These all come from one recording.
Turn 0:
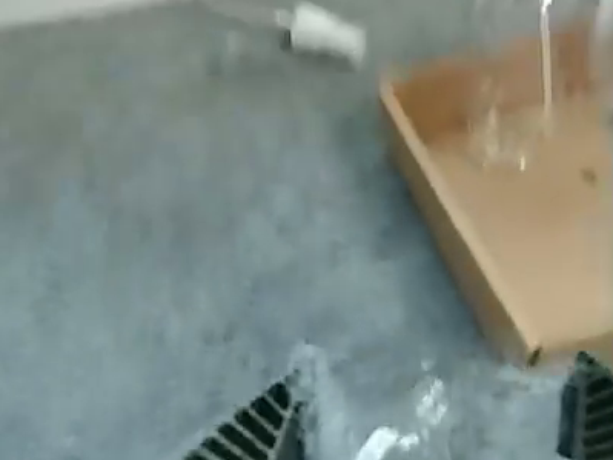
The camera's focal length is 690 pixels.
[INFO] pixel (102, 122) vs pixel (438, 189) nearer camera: Pixel (438, 189)
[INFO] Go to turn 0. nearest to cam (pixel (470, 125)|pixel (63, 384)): Pixel (63, 384)
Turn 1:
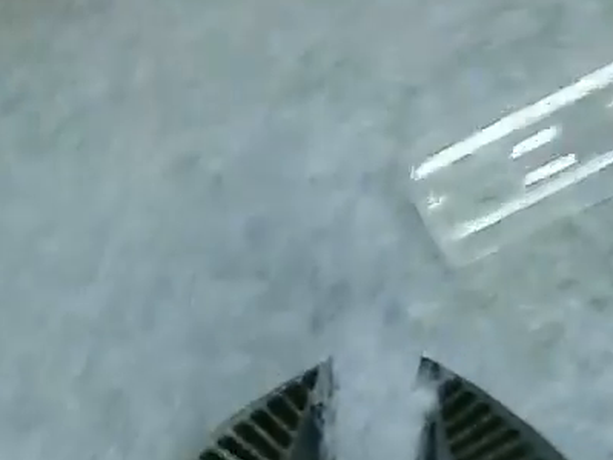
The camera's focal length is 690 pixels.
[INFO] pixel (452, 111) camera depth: 24.6 centimeters
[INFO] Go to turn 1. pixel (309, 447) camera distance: 11.8 centimeters
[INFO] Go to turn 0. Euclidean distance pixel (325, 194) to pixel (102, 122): 14.2 centimeters
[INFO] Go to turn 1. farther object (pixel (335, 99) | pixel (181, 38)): Pixel (181, 38)
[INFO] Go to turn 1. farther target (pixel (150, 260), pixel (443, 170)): Pixel (150, 260)
